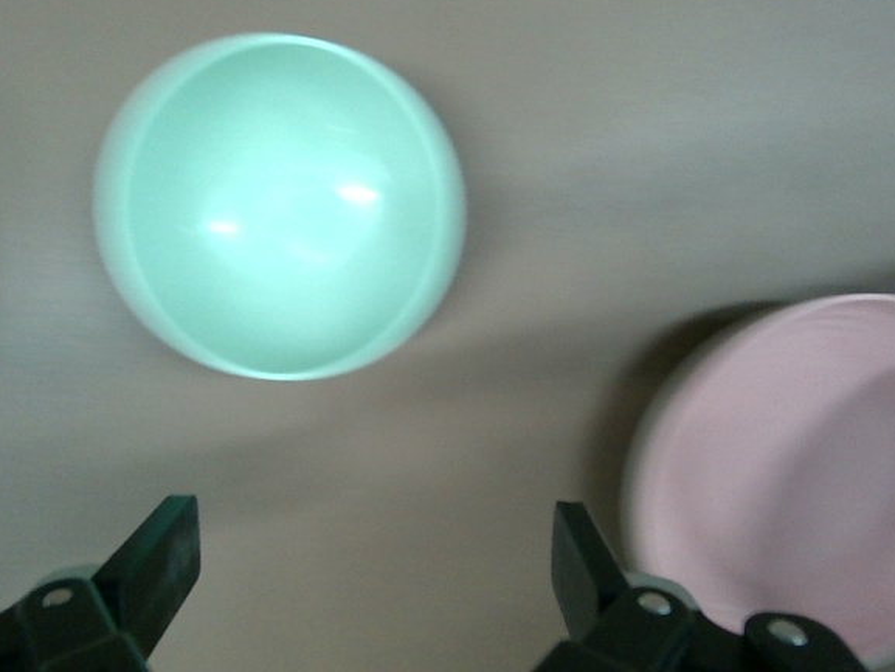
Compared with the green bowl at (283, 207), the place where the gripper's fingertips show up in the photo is lower.
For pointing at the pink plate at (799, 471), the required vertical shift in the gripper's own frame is down.
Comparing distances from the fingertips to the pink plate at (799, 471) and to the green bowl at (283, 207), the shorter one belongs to the green bowl.
